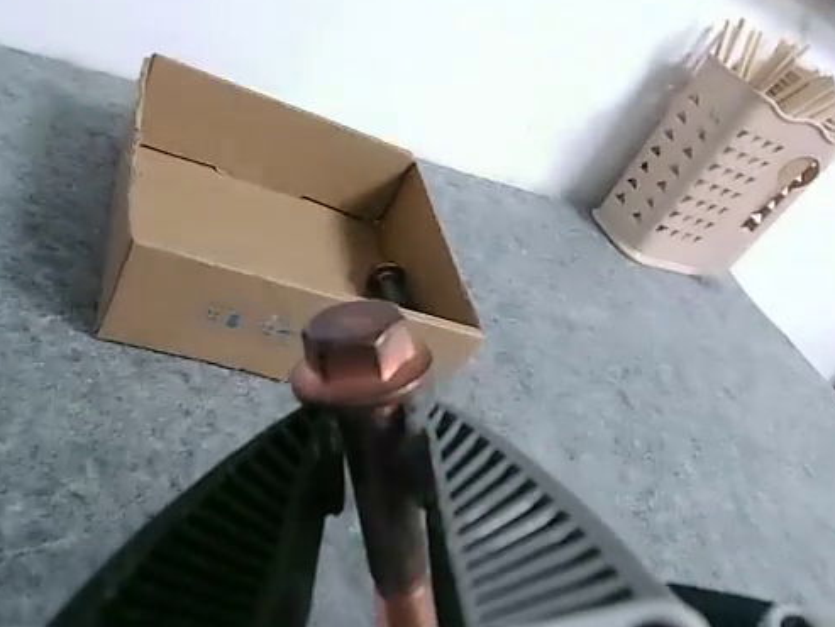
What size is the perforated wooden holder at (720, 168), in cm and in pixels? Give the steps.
Physical span ≈ 15.6 cm
Edge pixels: (658, 266), (773, 103)
Span in pixels = √((773 - 658)² + (266 - 103)²) = 199 px
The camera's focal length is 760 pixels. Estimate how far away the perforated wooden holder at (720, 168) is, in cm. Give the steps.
Distance from the camera = focal length × physical span / span in pixels = 760 × 15.6 / 199 = 59.6 cm
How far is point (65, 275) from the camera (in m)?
0.314
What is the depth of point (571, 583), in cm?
8.6
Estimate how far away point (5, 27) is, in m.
0.415
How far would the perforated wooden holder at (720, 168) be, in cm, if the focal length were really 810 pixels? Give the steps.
Distance from the camera = focal length × physical span / span in pixels = 810 × 15.6 / 199 = 63.5 cm
